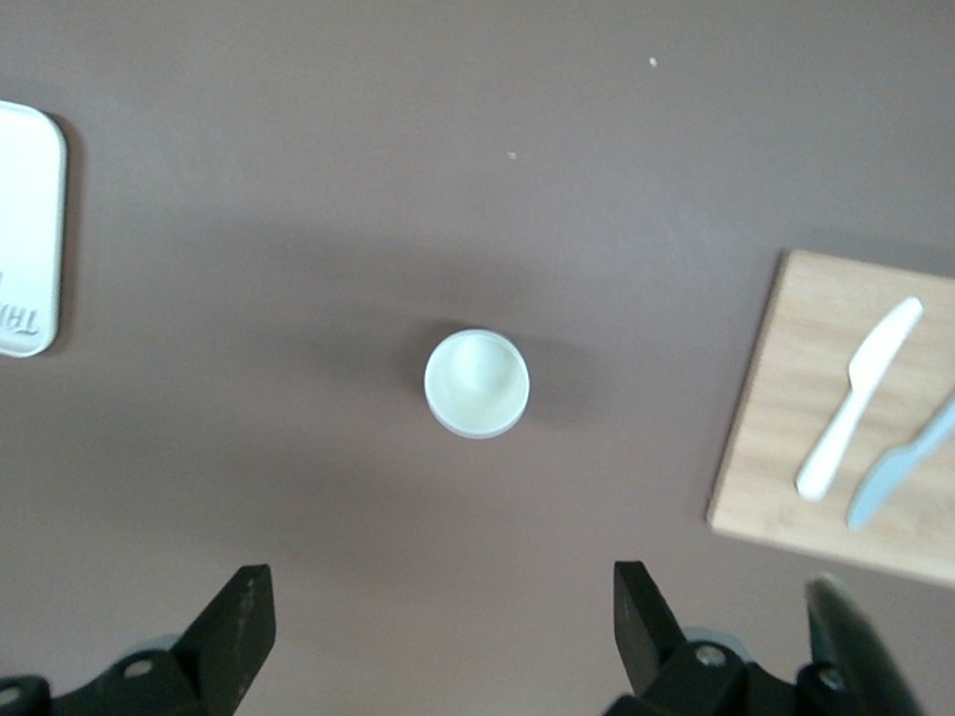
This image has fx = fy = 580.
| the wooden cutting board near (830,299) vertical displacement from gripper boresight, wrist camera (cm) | up by 7.4 |
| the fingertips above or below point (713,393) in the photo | below |
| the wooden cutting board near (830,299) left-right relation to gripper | right |
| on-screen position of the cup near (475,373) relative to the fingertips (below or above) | above |
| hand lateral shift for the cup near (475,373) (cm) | right by 0.9 |
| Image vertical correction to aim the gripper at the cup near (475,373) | up |
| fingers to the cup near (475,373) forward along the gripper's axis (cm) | 32.1 |
